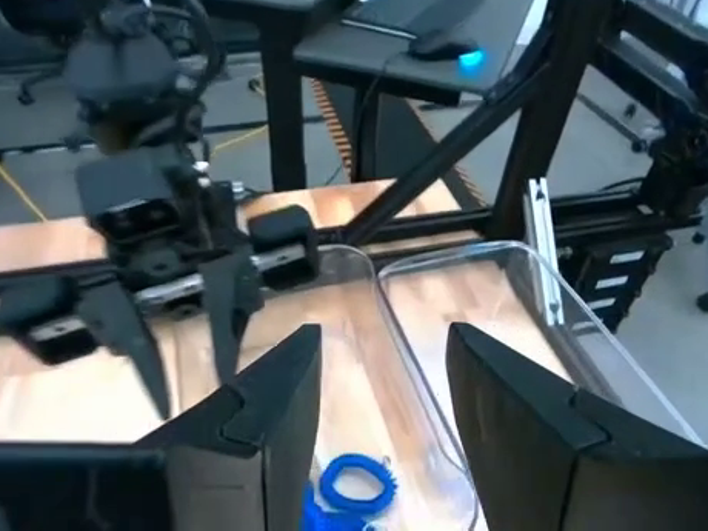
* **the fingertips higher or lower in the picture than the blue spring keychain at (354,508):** higher
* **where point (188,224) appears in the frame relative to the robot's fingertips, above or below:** above
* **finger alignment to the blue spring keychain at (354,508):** 2 mm left, 246 mm down
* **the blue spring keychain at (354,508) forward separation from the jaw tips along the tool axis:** 188 mm
